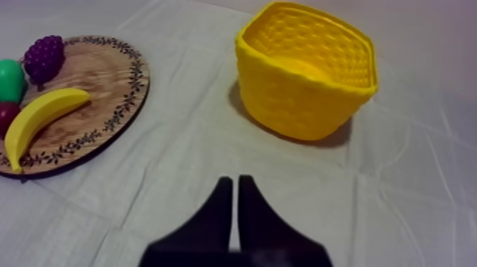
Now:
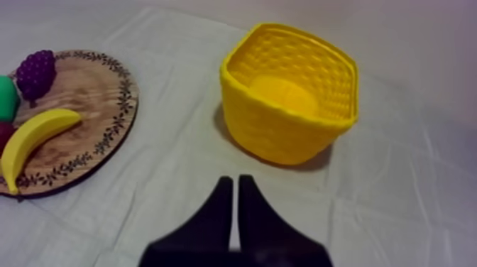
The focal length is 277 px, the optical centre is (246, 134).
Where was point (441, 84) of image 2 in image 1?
[455, 67]
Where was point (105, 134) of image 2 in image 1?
[115, 112]
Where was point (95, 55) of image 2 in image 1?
[105, 39]
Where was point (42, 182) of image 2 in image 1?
[48, 161]
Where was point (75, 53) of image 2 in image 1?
[85, 39]
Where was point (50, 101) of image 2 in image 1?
[58, 84]
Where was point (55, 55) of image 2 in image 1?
[64, 41]
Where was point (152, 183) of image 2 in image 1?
[165, 160]
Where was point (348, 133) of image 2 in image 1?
[367, 112]
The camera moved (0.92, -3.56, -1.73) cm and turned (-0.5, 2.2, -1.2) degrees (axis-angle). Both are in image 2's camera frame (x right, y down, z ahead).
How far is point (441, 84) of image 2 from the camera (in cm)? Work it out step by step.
In image 1: (455, 67)
Lens distortion: too large to triangulate
Estimated depth ~ 59.0 cm
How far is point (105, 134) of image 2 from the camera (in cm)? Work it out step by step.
In image 1: (115, 112)
Lens distortion: too large to triangulate
Estimated depth ~ 33.9 cm
